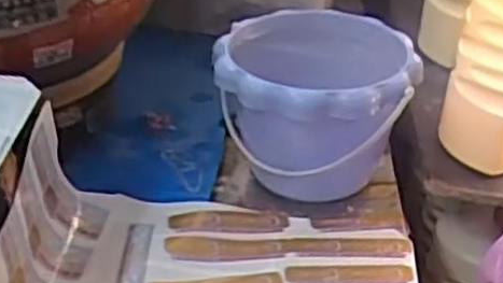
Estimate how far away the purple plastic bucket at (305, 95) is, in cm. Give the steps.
Edge pixels: (213, 73), (423, 73)
Actual size ≈ 17.7 cm
Size in pixels = 423 - 213 = 210 px
Focal length ≈ 780 px
Depth = focal length · actual size / size in pixels = 780 · 17.7 / 210 = 65.7 cm
